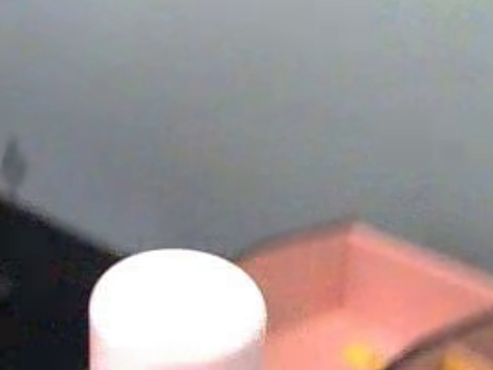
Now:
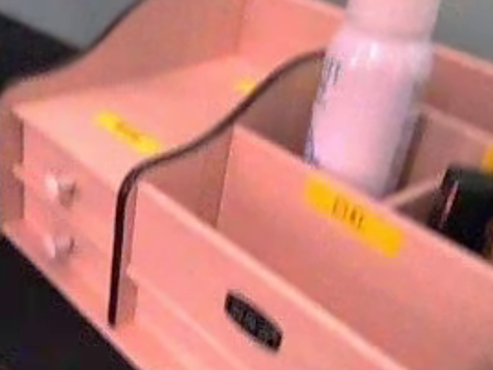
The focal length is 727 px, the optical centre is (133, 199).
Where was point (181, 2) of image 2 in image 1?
[274, 265]
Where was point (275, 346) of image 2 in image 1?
out of view
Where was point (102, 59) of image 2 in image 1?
hidden
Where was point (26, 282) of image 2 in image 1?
out of view
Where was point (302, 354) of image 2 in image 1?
out of view
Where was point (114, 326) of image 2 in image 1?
out of view
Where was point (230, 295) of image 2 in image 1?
out of view
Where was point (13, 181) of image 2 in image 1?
out of view
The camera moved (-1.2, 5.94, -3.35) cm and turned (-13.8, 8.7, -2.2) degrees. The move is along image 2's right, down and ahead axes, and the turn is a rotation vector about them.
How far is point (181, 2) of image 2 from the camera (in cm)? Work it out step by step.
Match in image 1: (274, 265)
Lens distortion: small
Corrected for the turn = (274, 265) rotated by (13.8, -8.7, 2.2) degrees = (163, 92)
Shift in y = 92 - 2 = 90 px
Pixels from centre = 92 - 199 = -107 px
Depth = (focal length * move down - pixels from centre * move ahead) / shift = (727 * 5.94 - (-107) * (-3.35)) / 90 = (4318.38 - 358.45) / 90 = 3959.93 / 90 = 44.0 cm
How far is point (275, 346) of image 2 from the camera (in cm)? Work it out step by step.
Match in image 1: out of view, so can't triangulate
Estimated depth ~ 27.6 cm
